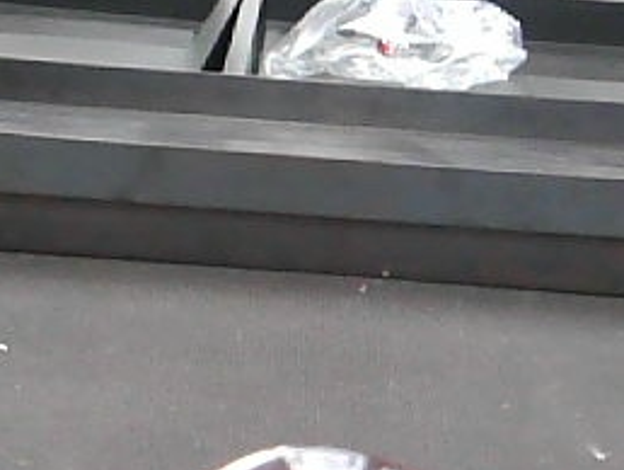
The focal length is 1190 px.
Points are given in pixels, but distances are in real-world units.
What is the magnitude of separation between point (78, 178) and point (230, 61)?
0.632 m

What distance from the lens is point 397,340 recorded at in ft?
2.192

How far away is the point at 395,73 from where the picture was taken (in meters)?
1.375

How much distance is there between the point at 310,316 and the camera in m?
0.683

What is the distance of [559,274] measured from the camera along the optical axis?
0.738m

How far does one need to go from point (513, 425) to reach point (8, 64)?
56.4 cm

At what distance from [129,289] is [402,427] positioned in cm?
20.0

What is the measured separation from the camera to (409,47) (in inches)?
55.69

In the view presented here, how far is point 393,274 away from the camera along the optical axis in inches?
29.00

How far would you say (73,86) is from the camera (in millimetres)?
966

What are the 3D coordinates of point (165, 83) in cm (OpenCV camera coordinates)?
(-12.0, -12.4, 97.4)

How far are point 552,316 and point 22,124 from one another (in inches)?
17.57

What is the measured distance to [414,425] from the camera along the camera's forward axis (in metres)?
0.588

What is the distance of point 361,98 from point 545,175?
11.53 inches

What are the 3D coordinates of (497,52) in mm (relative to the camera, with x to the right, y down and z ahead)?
(224, -221, 1441)

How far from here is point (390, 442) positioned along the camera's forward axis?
1.879ft

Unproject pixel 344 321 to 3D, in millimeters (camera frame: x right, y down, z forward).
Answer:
(19, 50, 683)

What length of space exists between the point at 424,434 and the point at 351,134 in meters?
0.427
